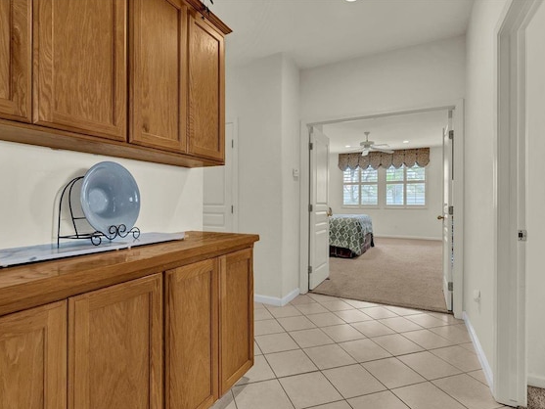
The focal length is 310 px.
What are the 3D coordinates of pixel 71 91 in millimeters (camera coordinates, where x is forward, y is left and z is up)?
(1115, 738, 415)

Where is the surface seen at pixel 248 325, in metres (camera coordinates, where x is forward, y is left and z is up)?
(1.79, 0.14, -0.70)

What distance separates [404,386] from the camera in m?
1.88

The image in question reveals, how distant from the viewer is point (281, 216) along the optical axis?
11.0 ft

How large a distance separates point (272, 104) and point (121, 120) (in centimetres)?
230

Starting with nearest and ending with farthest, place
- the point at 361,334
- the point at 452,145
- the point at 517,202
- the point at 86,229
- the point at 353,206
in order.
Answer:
the point at 86,229, the point at 517,202, the point at 361,334, the point at 452,145, the point at 353,206

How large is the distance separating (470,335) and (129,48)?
313 cm

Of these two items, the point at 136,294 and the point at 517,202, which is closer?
the point at 136,294

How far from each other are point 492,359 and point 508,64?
1684mm

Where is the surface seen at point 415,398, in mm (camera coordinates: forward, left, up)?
(1765, -801, -1092)

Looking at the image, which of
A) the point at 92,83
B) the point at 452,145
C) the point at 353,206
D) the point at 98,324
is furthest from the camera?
the point at 353,206

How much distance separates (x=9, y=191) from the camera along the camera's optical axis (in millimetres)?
1139

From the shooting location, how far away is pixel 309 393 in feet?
5.89

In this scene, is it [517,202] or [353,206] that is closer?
[517,202]

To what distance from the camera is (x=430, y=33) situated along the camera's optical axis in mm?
3064

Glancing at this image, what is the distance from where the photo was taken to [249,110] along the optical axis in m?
3.52

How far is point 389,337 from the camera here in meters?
2.58

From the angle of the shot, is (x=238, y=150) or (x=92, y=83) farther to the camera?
(x=238, y=150)

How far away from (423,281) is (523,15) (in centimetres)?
350

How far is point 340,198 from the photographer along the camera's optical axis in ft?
32.4

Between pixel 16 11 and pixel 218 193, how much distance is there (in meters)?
2.81

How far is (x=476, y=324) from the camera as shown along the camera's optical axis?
241 centimetres

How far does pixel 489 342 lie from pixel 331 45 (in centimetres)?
293
